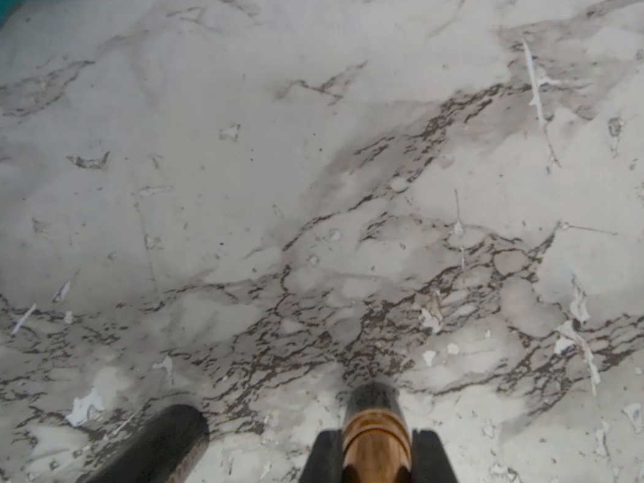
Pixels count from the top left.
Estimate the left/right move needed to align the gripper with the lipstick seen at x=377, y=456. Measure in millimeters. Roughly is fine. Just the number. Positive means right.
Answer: 2
